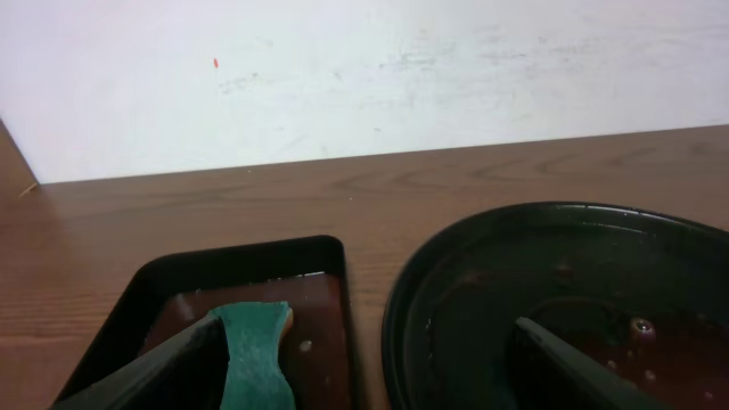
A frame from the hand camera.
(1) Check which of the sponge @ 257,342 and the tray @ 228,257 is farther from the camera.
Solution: the tray
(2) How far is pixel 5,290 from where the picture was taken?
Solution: 14.9 in
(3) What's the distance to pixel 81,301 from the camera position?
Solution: 14.1 in
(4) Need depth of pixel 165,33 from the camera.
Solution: 19.4 in
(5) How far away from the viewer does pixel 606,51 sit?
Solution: 21.6 in
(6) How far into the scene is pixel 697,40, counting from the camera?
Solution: 21.6 in
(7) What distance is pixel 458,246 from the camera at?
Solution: 14.8 in
